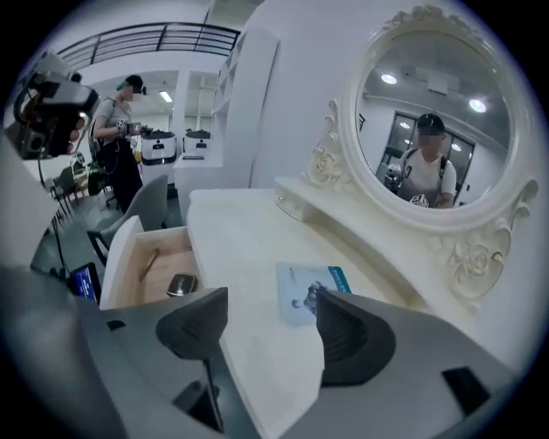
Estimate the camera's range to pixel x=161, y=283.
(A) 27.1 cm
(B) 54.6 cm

(A) 27.1 cm

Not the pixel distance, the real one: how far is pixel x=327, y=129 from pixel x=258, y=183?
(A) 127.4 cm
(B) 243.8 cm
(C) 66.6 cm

(C) 66.6 cm

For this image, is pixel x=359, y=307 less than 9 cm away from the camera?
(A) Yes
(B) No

(A) Yes

